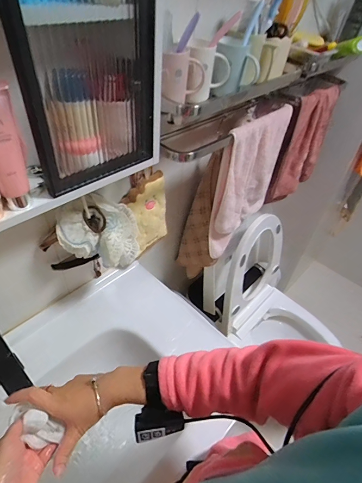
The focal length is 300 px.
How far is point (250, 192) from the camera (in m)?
0.86
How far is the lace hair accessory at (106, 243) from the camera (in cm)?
63.6
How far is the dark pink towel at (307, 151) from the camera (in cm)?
103.4
